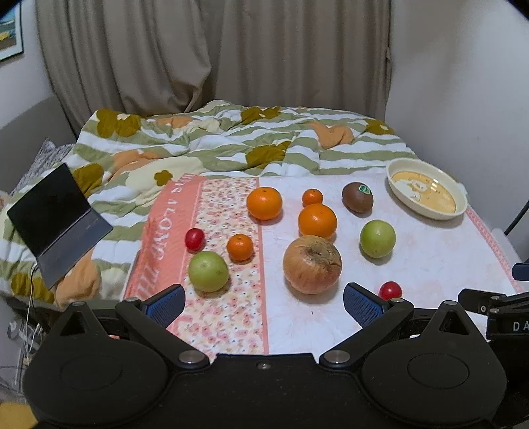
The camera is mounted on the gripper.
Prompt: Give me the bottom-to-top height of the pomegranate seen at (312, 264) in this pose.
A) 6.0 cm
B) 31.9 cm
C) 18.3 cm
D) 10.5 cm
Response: A)

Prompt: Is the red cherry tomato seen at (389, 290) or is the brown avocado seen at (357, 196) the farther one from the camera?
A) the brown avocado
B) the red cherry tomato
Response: A)

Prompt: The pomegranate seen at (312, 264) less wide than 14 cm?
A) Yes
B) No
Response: A)

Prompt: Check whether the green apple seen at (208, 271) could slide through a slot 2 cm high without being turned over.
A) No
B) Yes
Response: A)

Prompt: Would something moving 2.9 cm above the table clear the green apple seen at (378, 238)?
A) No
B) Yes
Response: A)

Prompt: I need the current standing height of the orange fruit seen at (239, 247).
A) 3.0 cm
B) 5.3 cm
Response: A)

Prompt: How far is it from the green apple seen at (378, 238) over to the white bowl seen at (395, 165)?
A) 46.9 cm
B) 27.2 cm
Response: B)

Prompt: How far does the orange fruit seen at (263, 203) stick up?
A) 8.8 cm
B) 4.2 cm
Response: B)

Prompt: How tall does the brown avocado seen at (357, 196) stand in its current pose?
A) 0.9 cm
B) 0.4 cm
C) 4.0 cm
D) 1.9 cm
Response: C)

